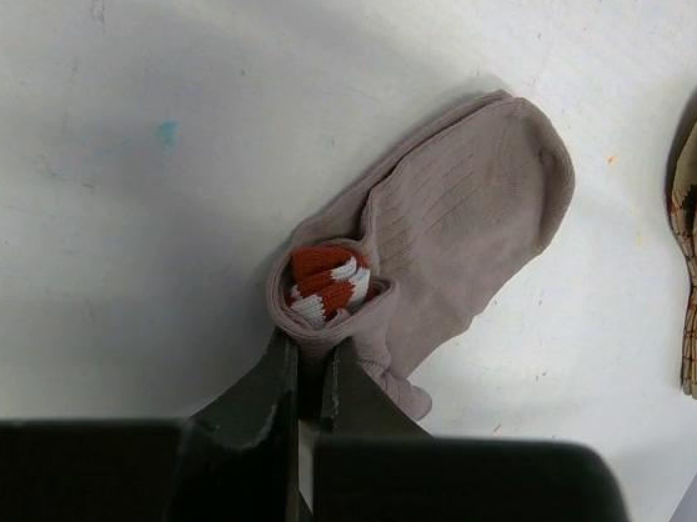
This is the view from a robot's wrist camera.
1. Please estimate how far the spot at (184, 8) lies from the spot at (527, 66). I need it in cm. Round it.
13 centimeters
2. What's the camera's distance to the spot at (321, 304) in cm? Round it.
13 centimeters
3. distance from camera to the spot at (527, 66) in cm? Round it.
18 centimeters
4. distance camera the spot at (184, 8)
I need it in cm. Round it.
11 centimeters
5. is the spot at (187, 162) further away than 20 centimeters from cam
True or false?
False
